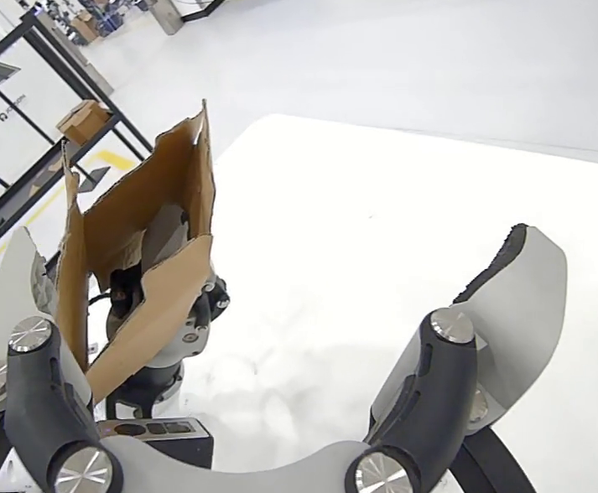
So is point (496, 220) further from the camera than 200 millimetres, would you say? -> yes
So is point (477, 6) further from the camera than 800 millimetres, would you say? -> yes
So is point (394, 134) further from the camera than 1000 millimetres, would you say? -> no
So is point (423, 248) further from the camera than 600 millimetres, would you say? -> no
